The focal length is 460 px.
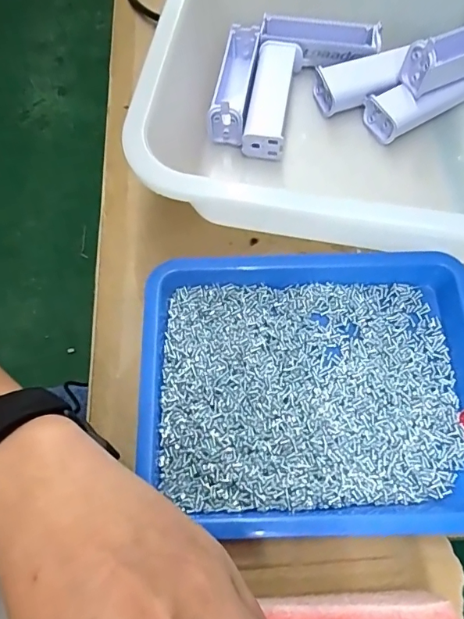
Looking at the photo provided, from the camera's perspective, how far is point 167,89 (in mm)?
329

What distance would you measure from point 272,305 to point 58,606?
0.221 metres

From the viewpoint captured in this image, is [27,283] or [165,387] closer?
[165,387]

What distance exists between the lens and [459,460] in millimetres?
288

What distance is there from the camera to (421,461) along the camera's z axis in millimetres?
287

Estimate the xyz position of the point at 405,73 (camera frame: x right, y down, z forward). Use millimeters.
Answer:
(138, -187, 368)

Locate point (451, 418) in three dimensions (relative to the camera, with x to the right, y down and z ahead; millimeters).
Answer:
(141, 70, 297)

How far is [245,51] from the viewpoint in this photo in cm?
41.5

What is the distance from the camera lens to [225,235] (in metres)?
0.354

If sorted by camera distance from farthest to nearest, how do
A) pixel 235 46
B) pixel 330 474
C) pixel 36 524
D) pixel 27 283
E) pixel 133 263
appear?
pixel 27 283 → pixel 235 46 → pixel 133 263 → pixel 330 474 → pixel 36 524

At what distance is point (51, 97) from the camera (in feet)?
4.532

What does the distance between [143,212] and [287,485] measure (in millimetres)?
230

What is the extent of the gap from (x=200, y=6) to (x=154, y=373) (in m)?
0.276

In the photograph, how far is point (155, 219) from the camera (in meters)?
0.369

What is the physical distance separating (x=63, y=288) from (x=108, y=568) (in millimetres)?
1147

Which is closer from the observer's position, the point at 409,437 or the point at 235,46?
the point at 409,437

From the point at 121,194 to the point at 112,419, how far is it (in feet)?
0.591

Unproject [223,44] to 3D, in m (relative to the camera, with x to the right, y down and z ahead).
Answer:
(-0.007, -0.220, 0.385)

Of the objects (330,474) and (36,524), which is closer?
(36,524)

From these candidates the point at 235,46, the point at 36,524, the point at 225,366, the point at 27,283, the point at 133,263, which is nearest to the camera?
the point at 36,524

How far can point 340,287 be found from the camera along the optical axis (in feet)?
1.082

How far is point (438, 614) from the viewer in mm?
219

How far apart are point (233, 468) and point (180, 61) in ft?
0.935
